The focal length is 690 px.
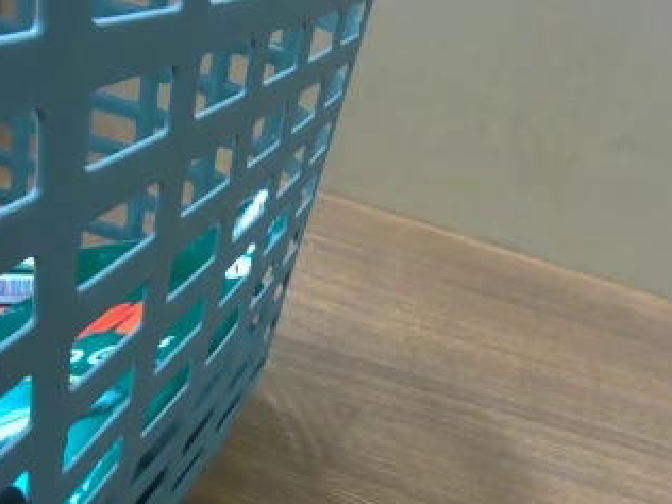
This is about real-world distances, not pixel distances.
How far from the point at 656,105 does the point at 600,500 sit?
33.3cm

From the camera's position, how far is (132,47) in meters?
0.118

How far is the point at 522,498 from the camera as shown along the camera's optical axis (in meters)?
0.352

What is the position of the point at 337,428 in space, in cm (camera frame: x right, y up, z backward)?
(0.1, -9.7, -37.6)

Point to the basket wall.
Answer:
(141, 215)

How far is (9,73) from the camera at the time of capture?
0.307ft

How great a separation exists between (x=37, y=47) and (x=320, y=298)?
40.2 cm

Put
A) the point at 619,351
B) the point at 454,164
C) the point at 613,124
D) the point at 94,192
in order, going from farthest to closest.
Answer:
1. the point at 454,164
2. the point at 613,124
3. the point at 619,351
4. the point at 94,192

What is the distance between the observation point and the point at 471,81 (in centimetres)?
58.2

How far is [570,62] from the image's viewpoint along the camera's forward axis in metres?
0.550

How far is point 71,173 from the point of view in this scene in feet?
0.376

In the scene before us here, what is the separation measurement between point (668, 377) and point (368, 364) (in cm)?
22.9

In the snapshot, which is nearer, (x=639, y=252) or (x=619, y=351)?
(x=619, y=351)

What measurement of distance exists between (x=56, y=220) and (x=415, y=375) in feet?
1.121

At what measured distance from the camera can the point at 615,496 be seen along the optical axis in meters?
0.363

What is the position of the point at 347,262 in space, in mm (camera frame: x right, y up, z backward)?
(10, -9, -551)

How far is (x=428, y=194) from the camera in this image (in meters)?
0.636

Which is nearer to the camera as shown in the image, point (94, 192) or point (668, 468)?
point (94, 192)
